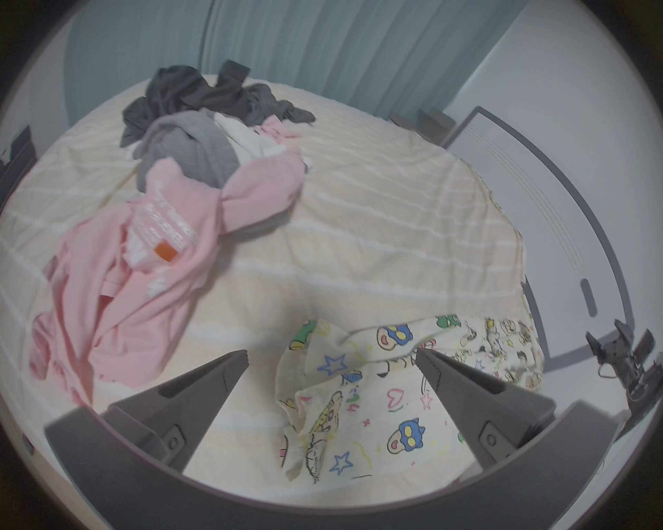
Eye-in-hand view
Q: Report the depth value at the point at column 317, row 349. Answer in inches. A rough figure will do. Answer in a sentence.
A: Looking through the camera, the point at column 317, row 349 is about 6 in away.
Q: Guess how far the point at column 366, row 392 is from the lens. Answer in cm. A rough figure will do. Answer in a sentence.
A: In this image, the depth of the point at column 366, row 392 is roughly 14 cm.
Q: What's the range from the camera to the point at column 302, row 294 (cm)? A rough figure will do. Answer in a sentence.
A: The z-distance from the camera to the point at column 302, row 294 is 19 cm.
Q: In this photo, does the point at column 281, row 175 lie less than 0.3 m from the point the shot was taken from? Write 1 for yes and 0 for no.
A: 1
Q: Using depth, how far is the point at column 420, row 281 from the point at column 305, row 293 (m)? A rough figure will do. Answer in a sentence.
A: In the real scene, the point at column 420, row 281 and the point at column 305, row 293 are separated by 0.19 m, point to point.
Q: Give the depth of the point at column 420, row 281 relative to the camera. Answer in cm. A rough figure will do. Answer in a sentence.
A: Along the camera's viewing axis, the point at column 420, row 281 is 28 cm out.
